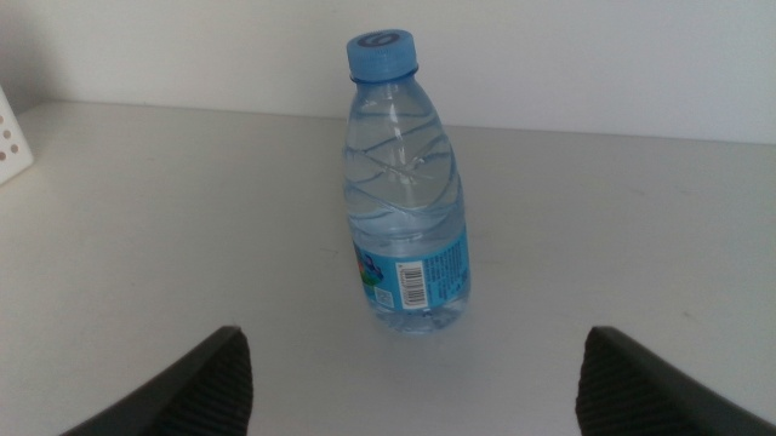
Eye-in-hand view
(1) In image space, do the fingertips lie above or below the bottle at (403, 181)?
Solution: below
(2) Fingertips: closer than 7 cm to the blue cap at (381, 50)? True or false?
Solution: false
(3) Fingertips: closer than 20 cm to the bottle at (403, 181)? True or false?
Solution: true
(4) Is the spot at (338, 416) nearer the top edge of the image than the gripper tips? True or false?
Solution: false
